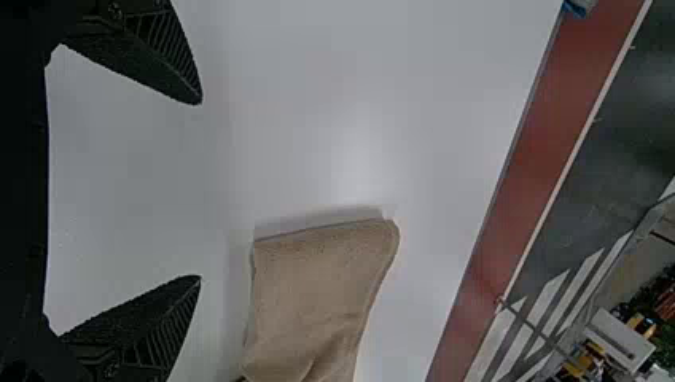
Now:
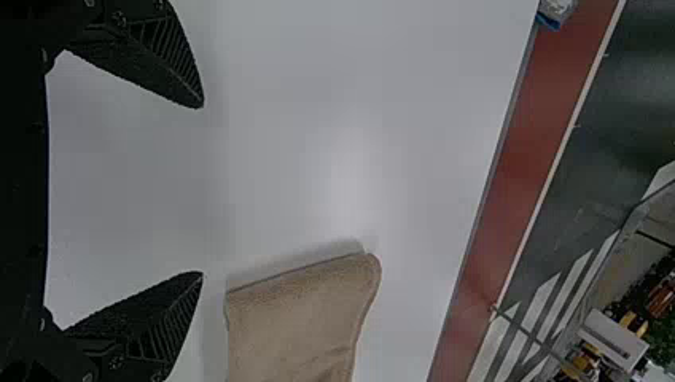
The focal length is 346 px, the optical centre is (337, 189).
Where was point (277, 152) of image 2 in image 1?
[309, 106]
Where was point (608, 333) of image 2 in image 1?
[615, 333]
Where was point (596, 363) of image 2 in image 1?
[600, 363]
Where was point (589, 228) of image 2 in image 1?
[602, 226]
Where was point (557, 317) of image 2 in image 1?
[564, 314]
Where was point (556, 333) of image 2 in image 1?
[561, 330]
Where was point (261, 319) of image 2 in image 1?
[285, 271]
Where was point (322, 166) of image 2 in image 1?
[350, 124]
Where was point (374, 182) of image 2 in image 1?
[398, 146]
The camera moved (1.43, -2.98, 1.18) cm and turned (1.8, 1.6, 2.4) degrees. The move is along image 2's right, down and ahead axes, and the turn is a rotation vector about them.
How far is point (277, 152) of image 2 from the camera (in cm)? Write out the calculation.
Same point in image 1: (309, 106)
Lens distortion: small
Without the rotation = (309, 106) rotated by (-1.8, -1.6, -2.4) degrees = (296, 119)
Shift in y = 119 - 152 = -33 px
Pixels from centre = 119 - 189 = -70 px
Depth = (focal length · move down - pixels from centre · move ahead) / shift = (346 · (-2.98) - (-70) · 1.18) / (-33) = (-1031.08 - (-82.6)) / (-33) = -948.48 / (-33) = 28.7 cm
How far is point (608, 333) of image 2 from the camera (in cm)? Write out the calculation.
Same point in image 1: (615, 333)
Lens distortion: small
Without the rotation = (615, 333) rotated by (-1.8, -1.6, -2.4) degrees = (609, 331)
Shift in y = 331 - 333 = -2 px, too small to triangulate
Estimated depth ≈ 601.9 cm
